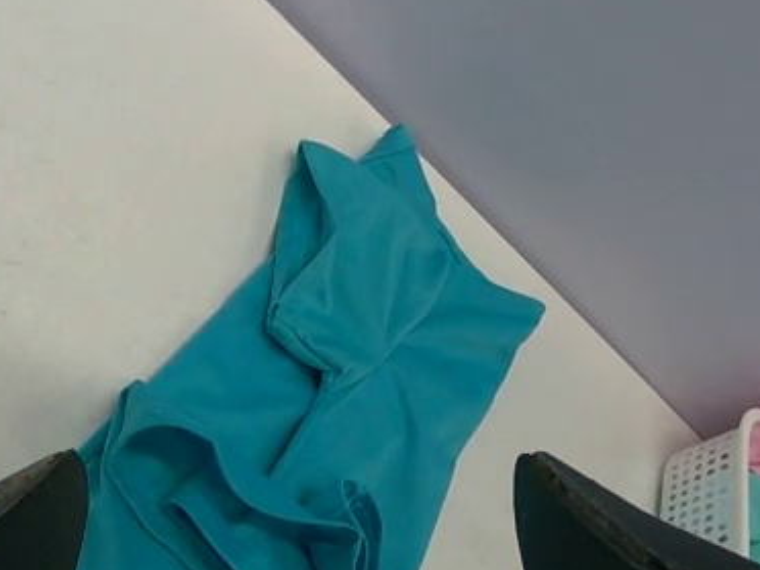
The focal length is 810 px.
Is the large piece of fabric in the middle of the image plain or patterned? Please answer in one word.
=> Plain
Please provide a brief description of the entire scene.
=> A teal garment lies partly folded and rumpled on a pale, flat surface, with a plain grey area beyond the surface's edge. Part of a white perforated basket with pink and teal contents is visible at the right. Two dark gripper fingers extend into view from the lower left and lower right.
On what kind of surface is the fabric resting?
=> The fabric is resting on a flat, off-white surface.
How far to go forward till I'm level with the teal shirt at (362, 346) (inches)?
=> 8.5 inches
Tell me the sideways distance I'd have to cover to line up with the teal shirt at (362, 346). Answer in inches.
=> 0.8 inches right
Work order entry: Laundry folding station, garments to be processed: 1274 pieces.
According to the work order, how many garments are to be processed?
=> 1274 pieces
